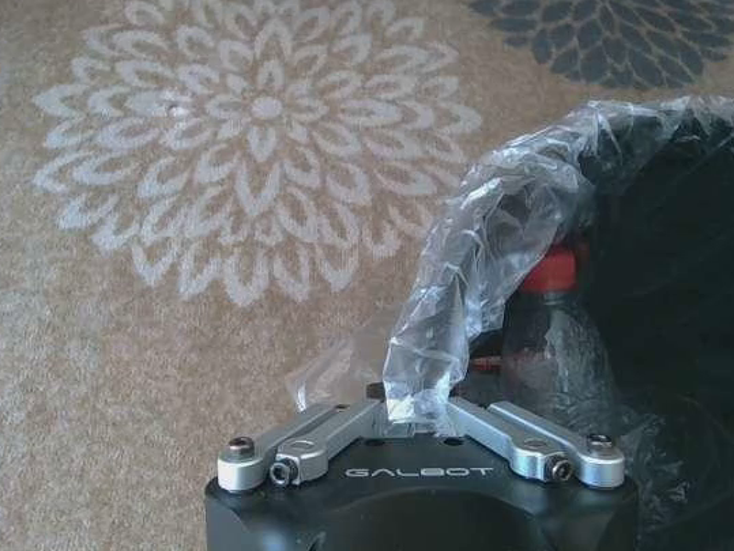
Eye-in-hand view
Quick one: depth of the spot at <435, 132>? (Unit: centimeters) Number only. 56.7
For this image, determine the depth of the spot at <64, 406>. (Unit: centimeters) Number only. 42.5
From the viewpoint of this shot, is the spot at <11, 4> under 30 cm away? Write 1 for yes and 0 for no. 0
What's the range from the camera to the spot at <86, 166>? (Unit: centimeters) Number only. 51.6
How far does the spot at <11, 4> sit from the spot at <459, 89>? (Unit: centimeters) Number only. 50.7
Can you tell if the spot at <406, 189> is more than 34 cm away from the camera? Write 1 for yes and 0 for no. 1
